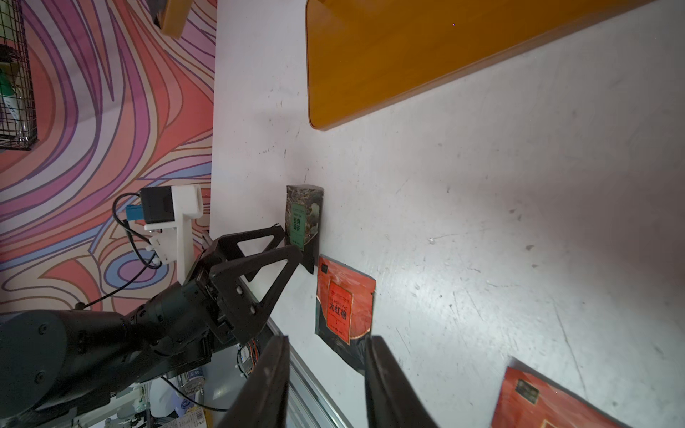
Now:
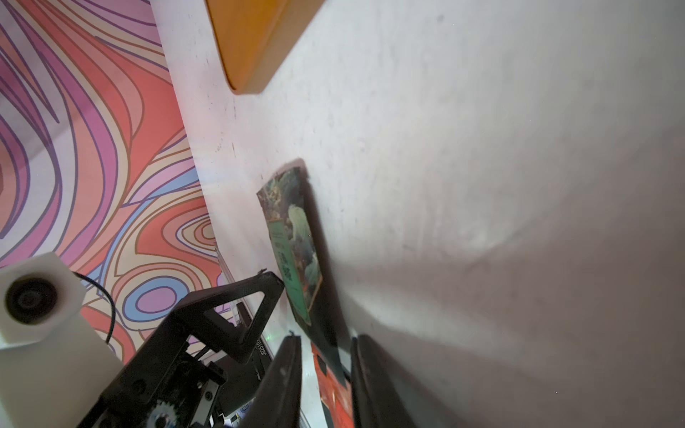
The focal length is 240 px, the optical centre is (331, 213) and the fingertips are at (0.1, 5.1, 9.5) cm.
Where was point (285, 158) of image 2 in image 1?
[326, 175]
